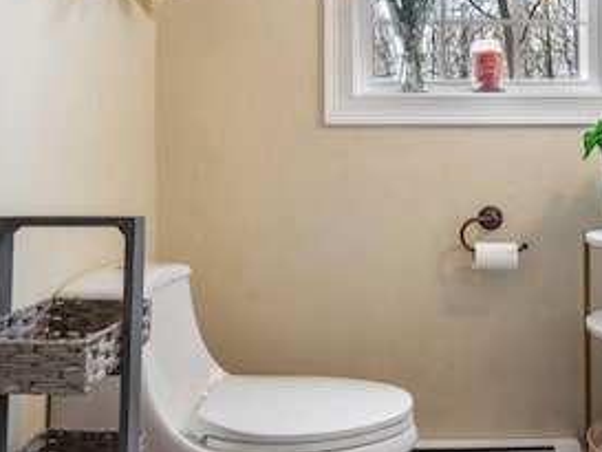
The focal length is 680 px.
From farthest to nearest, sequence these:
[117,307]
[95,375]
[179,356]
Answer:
[179,356] > [117,307] > [95,375]

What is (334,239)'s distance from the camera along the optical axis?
6.45 feet

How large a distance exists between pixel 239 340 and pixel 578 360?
3.20ft

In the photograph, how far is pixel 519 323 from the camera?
1935mm

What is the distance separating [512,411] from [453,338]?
27 centimetres

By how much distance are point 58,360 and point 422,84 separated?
1325mm

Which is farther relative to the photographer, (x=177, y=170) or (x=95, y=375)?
(x=177, y=170)

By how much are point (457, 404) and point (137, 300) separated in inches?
47.2

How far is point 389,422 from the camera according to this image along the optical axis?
1.41 meters

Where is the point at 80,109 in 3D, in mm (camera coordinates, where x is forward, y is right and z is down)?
(1471, -461, -252)

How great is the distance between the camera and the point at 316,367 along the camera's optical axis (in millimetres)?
1997

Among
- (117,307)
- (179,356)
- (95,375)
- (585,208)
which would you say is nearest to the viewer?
(95,375)

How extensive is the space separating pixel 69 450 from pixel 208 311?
802mm

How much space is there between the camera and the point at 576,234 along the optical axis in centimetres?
190

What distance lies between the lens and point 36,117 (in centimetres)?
128

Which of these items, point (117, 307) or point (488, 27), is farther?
point (488, 27)

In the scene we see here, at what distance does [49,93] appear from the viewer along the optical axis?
133cm

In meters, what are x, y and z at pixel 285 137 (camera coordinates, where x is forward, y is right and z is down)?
(1.96, -0.04, -0.26)

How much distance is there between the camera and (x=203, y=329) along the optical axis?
6.59 feet

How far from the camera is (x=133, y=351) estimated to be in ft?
3.58

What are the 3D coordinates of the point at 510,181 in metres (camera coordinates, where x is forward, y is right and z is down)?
(1.90, 0.61, -0.13)

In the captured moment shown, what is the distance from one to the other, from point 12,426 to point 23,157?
0.46 meters

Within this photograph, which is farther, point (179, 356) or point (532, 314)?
point (532, 314)
